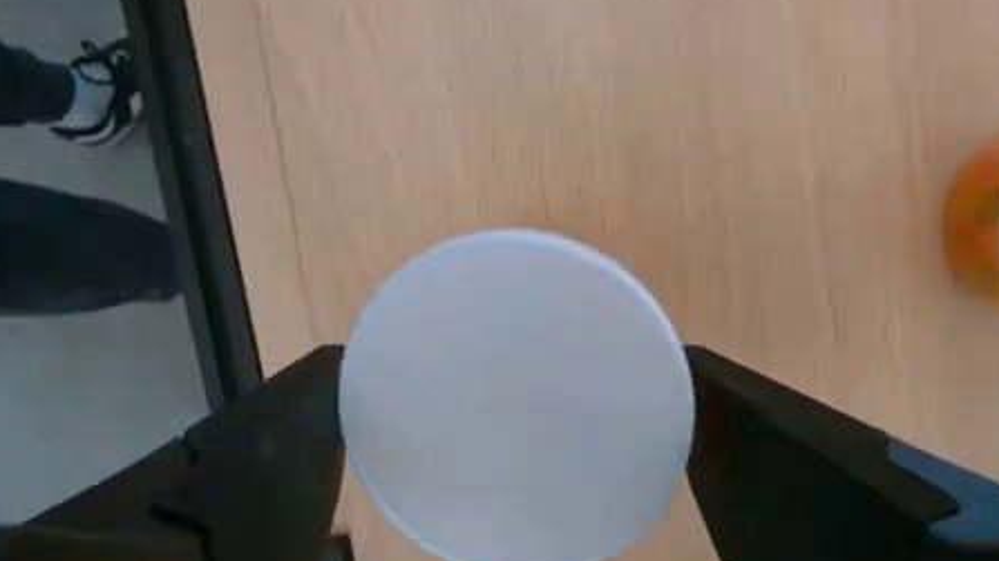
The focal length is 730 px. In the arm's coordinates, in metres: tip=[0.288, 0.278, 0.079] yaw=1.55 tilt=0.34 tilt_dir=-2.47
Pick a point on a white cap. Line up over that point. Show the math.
White cap: at (517, 390)
Spot straight below the gripper: (519, 372)
Gap right in the picture ≈ 0.002 m
Gap up in the picture ≈ 0.003 m
Picture right, in the arm's axes = (cos(yaw), sin(yaw)) = (cos(1.55), sin(1.55)) = (0.021, 1.000)
Picture up, in the arm's axes = (-sin(yaw), cos(yaw)) = (-1.000, 0.021)
Move = gap right × picture right + gap up × picture up = 0.002 × (0.021, 1.000) + 0.003 × (-1.000, 0.021) = (-0.003, 0.002) m
New position = tip + move = (0.288, 0.278) + (-0.003, 0.002) = (0.285, 0.280) m
Distance to move = √((-0.003)² + 0.002²) = 0.004 m
Lined up before the move (within 0.02 m)? 0.004 < 0.02, so yes
